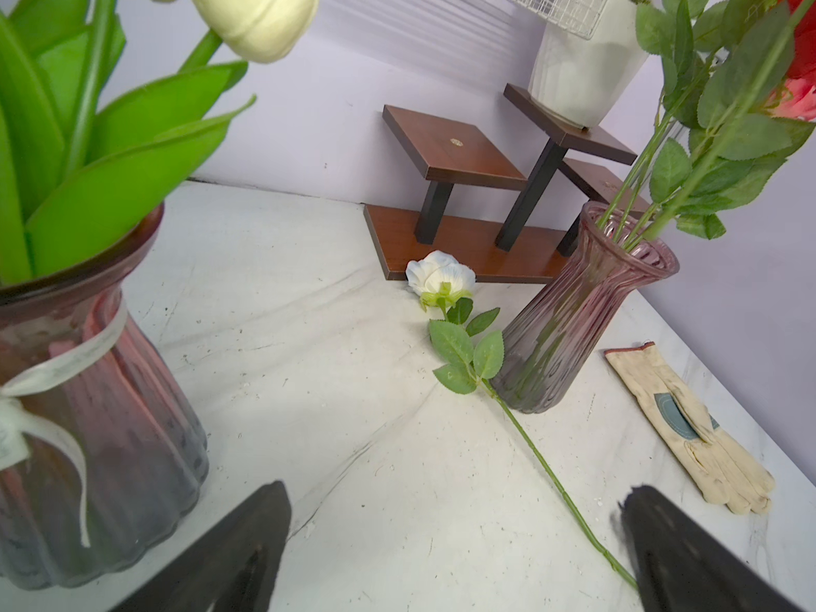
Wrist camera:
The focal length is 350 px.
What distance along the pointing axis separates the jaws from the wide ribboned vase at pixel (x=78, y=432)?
Roughly 0.040m ahead of the tips.
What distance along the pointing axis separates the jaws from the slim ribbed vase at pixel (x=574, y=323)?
Roughly 0.234m ahead of the tips.
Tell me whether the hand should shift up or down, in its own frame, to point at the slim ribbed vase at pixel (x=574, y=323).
Move down.
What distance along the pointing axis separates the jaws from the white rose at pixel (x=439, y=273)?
Roughly 0.356m ahead of the tips.
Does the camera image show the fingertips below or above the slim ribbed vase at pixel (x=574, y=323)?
In the camera image, the fingertips are below the slim ribbed vase at pixel (x=574, y=323).
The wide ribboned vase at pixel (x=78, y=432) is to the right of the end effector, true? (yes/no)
no
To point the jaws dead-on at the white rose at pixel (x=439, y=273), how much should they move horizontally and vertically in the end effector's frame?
Go 0.028m left and 0.078m down.
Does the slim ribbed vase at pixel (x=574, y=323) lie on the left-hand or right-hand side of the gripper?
I'm going with right.
